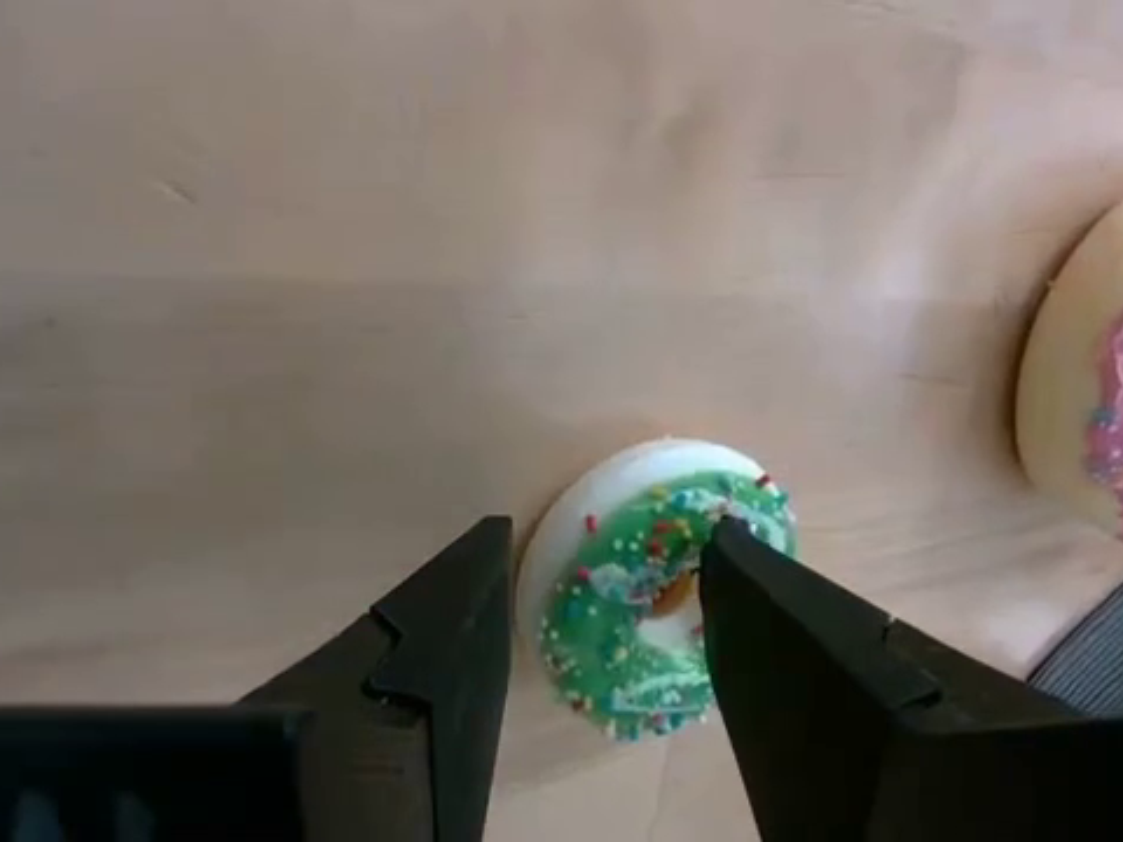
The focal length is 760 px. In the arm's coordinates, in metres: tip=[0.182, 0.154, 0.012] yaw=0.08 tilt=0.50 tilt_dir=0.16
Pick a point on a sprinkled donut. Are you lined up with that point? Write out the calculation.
Sprinkled donut: at (604, 599)
Going straight down, the gripper lands at: (609, 551)
Gap right in the picture: about -0.001 m
Gap up in the picture: about -0.008 m
Picture right, in the arm's axes = (cos(yaw), sin(yaw)) = (cos(0.08), sin(0.08)) = (0.997, 0.080)
Picture up, in the arm's axes = (-sin(yaw), cos(yaw)) = (-0.080, 0.997)
Move = gap right * picture right + gap up * picture up = -0.001 * (0.997, 0.080) + (-0.008) * (-0.080, 0.997) = (0.000, -0.008) m
Target = tip + move = (0.182, 0.154) + (0.000, -0.008) = (0.182, 0.146) m
Distance to move = sqrt(0.000^2 + (-0.008)^2) = 0.008 m
Lined up (within 0.02 m)? 0.008 < 0.02, so yes
